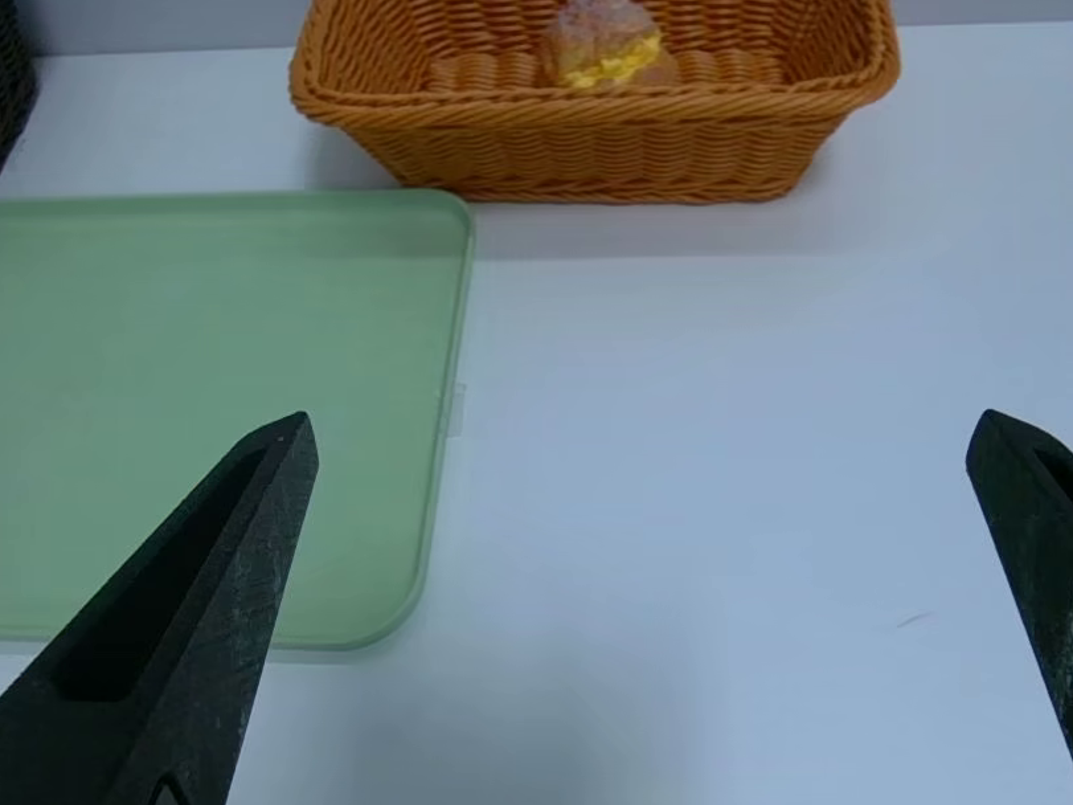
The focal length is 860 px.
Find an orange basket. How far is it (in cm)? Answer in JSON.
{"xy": [414, 76], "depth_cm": 51.8}
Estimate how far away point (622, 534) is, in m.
0.37
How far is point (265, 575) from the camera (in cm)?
10.1
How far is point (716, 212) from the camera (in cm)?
46.8
